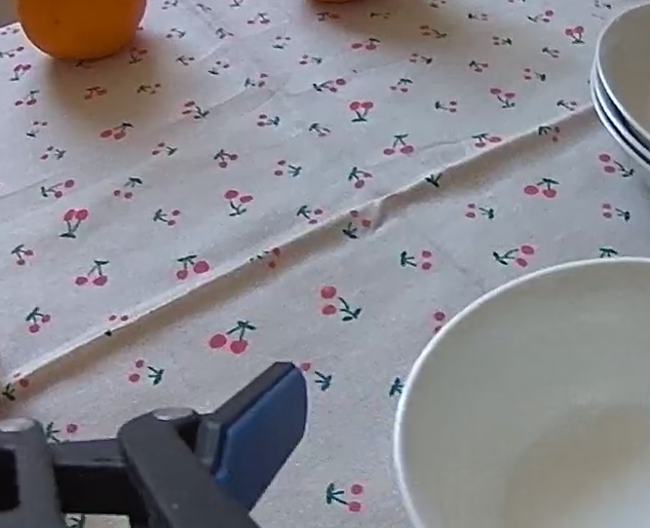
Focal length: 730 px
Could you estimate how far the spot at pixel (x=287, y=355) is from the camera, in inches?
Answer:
10 inches
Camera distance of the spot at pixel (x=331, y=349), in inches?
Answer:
10 inches
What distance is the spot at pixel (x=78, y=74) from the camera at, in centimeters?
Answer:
40 centimeters
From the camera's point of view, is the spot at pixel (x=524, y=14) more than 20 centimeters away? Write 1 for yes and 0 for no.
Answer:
1
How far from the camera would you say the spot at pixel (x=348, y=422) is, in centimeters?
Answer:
24 centimeters
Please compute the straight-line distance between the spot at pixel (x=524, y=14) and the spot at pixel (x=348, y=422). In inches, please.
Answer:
12 inches
